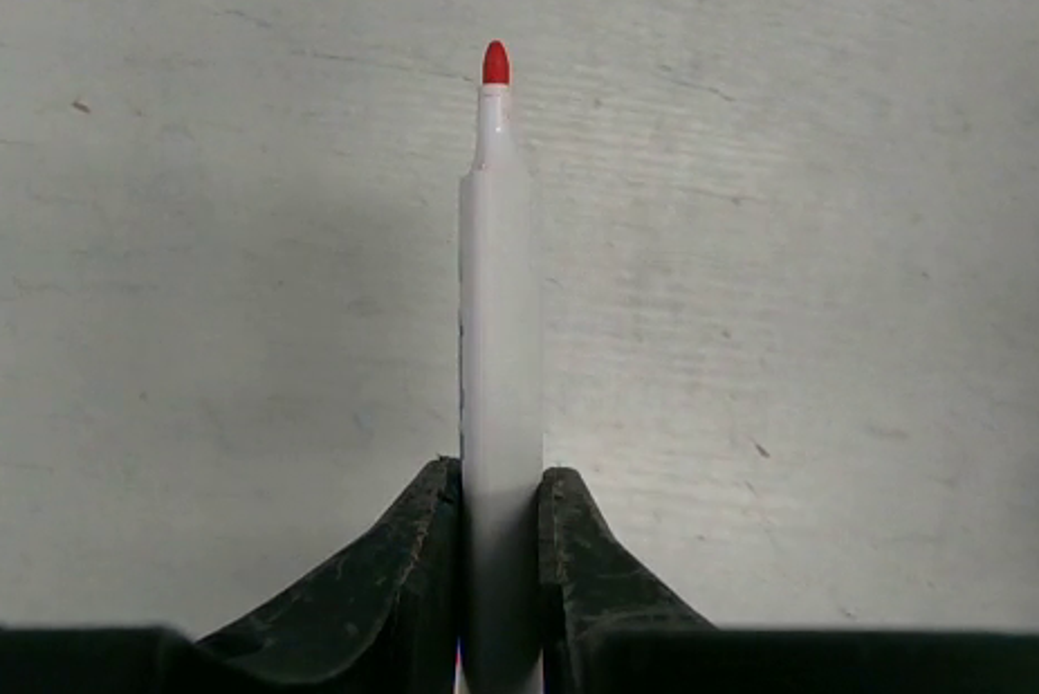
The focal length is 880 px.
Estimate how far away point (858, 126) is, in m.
0.23
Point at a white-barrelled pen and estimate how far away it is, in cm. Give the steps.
Location: (501, 329)
Edges: (461, 415), (542, 415)
Size in the image = 542 - 461 = 81 px
Physical size ≈ 1.2 cm
Distance from the camera = focal length · physical size / size in the image = 880 · 1.2 / 81 = 13.0 cm
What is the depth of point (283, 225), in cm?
21.0
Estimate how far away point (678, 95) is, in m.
0.22
